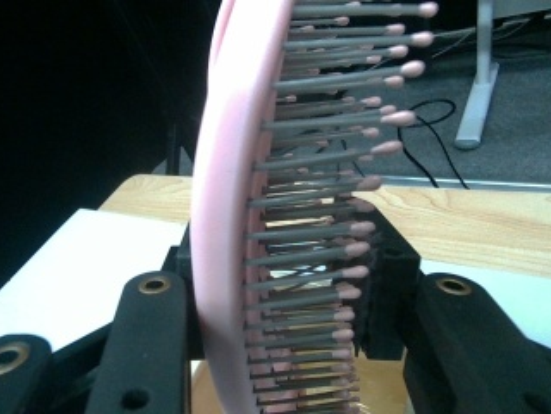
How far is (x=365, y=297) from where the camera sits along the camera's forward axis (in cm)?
8.3

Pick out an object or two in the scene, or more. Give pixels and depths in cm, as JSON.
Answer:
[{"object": "hairbrush", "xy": [233, 199], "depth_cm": 6.5}]

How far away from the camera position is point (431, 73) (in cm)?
162.9

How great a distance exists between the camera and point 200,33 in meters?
1.315

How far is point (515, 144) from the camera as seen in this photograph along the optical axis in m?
1.184

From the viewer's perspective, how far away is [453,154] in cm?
123.4

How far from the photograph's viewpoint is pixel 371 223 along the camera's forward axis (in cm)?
8.0

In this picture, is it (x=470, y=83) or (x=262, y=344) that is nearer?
(x=262, y=344)

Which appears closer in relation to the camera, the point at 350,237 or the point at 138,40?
the point at 350,237

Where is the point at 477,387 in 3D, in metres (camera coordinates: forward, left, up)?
(0.054, -0.028, -0.025)

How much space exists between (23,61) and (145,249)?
0.944 m

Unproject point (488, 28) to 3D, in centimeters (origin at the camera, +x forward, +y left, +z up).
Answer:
(129.7, -70.1, 59.2)

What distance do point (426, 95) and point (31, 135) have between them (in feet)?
4.616

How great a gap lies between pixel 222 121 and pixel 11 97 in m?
1.204

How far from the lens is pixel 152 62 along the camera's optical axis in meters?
1.242

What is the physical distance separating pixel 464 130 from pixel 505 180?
0.231 metres

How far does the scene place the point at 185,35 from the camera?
1.322m

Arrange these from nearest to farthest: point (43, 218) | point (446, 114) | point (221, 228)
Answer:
1. point (221, 228)
2. point (43, 218)
3. point (446, 114)
